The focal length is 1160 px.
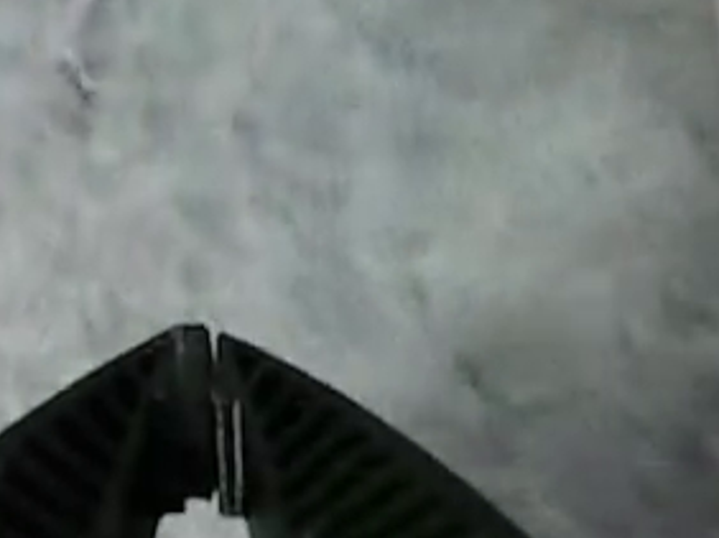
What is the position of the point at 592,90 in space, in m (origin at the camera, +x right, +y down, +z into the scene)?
(0.038, -0.029, 0.190)

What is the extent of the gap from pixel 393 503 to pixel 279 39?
0.098 meters

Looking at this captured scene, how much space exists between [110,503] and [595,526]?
13.6cm

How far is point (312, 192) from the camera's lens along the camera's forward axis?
0.626 feet

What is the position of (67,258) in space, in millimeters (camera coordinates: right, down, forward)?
(-48, -2, 190)

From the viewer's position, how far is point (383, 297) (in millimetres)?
199

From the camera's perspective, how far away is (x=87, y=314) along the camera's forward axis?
0.194 m

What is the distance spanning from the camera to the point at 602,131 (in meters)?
0.193

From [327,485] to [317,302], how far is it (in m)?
0.094

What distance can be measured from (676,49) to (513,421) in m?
0.069

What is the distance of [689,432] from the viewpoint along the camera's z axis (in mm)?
214

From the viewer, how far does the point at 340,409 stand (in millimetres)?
115

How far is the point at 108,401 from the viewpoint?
0.114 metres

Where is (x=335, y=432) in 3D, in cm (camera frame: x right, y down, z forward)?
(-0.2, 1.5, 11.2)

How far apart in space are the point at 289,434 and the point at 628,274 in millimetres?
106

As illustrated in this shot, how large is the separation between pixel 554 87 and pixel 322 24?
0.039m

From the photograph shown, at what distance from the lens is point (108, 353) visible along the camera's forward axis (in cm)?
19.6

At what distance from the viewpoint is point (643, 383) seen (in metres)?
0.210
